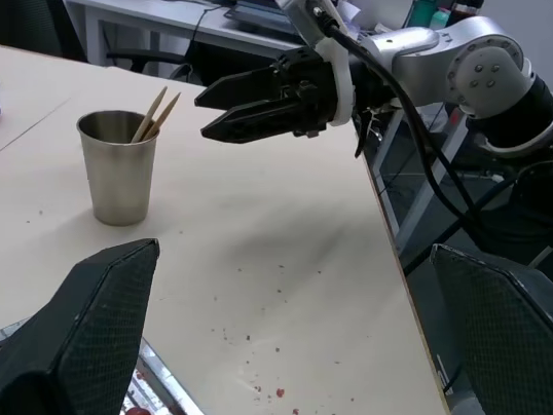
> What's the real length of the metal cup, longest dimension (m)? Just the number.
0.10
> Is the breadth of the metal cup smaller than 0.04 m? Reply YES or NO.
NO
